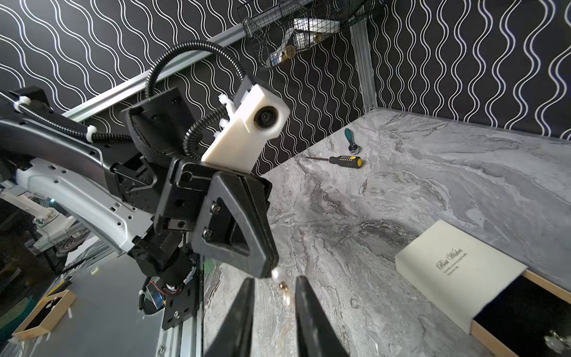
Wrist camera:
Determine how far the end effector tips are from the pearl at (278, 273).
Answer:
About 2.8 cm
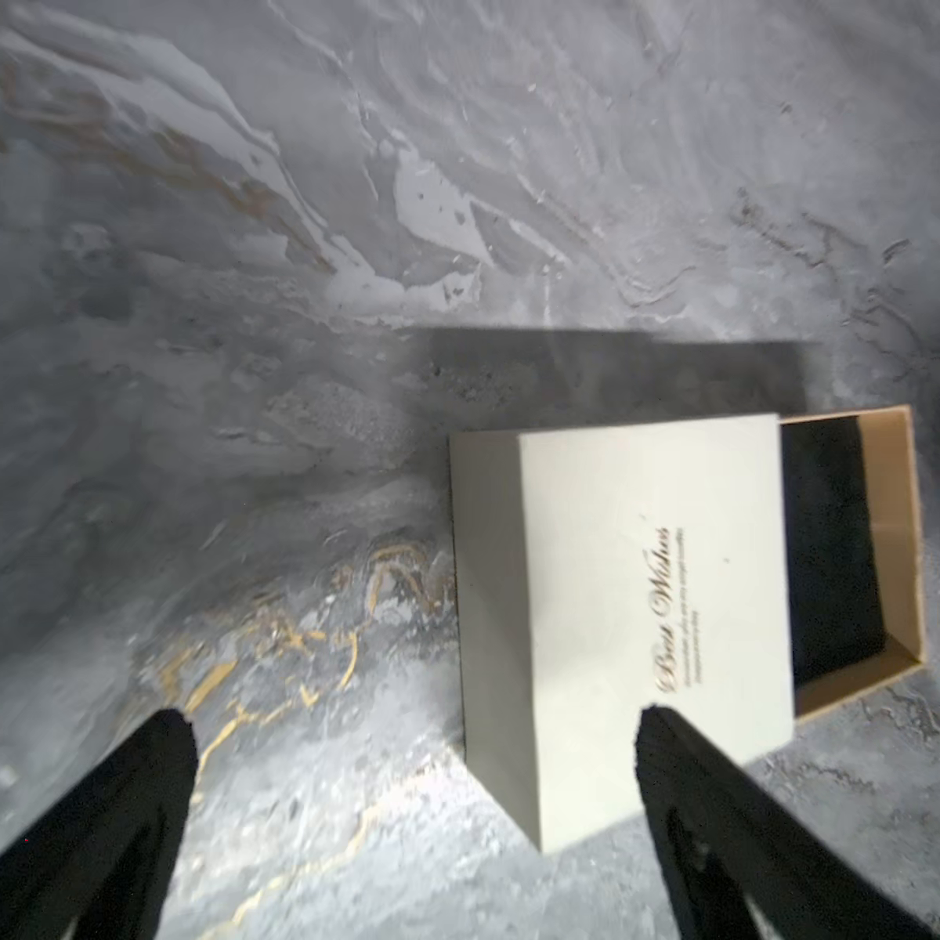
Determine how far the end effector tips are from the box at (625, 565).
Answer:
About 6.6 cm
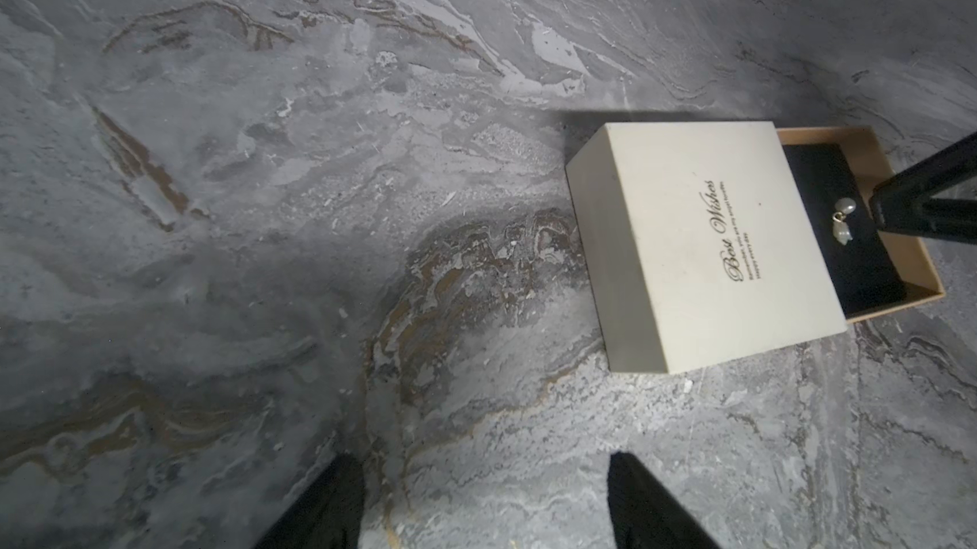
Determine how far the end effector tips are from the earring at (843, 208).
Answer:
About 21.7 cm
